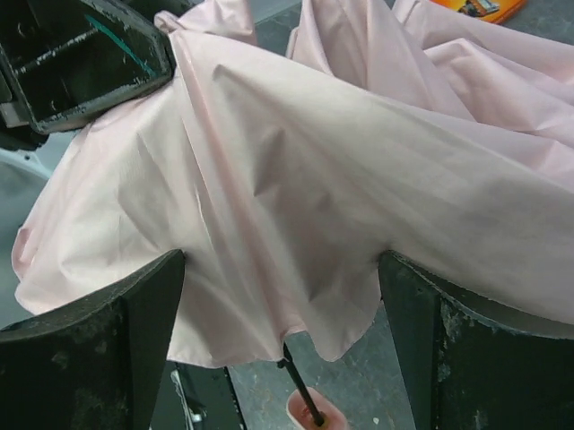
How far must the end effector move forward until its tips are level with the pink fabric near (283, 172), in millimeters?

10 millimeters.

